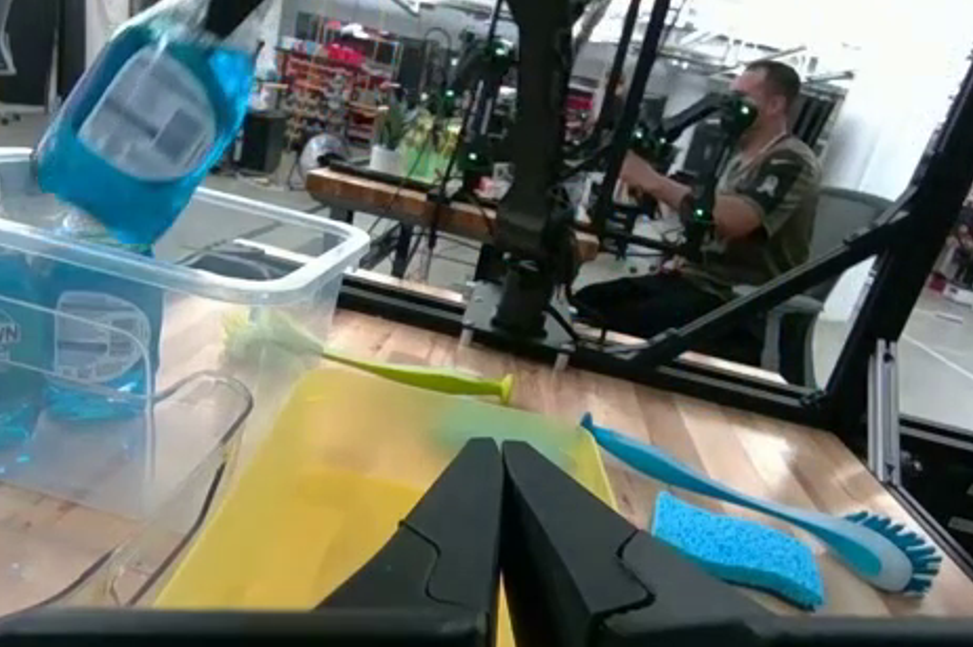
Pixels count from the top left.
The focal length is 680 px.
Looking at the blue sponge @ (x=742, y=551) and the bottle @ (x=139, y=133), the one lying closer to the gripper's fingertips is the bottle.
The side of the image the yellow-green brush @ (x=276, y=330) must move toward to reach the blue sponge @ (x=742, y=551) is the right.
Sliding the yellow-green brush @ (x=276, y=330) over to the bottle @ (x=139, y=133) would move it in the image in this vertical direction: up.
